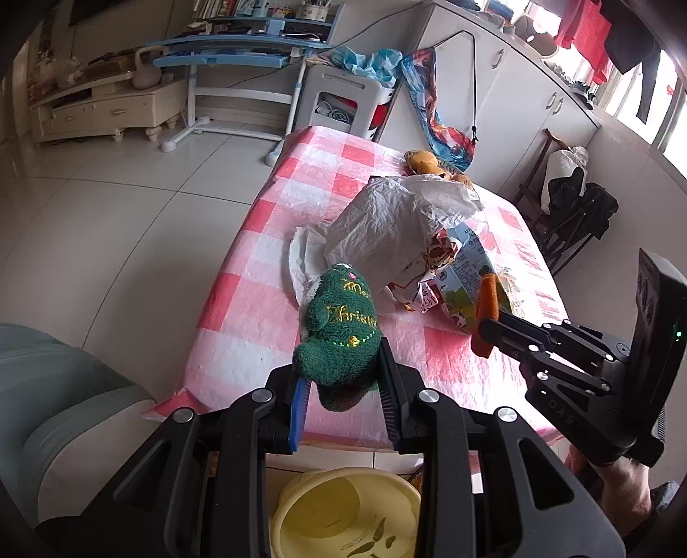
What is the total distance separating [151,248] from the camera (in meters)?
0.66

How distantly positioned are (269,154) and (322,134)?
30.54 inches

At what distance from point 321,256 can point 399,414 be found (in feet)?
0.60

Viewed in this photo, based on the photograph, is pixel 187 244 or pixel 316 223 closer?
pixel 316 223

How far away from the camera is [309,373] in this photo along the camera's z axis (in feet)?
0.29

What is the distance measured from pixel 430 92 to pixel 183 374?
1.26 m

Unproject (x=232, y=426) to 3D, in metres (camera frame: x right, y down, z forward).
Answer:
(-0.031, 0.042, 0.062)

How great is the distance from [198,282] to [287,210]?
509 mm

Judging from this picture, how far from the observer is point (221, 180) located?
932 mm

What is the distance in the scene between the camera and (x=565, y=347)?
144mm

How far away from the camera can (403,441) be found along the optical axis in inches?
2.58

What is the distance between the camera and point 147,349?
1.633 ft

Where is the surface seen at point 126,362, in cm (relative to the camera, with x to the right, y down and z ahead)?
(-52.0, 20.0, 45.7)

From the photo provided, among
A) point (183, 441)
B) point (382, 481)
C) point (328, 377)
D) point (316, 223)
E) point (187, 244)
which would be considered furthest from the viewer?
point (187, 244)

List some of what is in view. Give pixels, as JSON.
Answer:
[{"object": "grey seat", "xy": [52, 408]}, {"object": "yellow bin", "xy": [344, 515]}]

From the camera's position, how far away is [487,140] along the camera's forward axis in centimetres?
107.9

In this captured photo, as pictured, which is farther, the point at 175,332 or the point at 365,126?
the point at 365,126

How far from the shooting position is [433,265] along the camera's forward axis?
0.19 metres
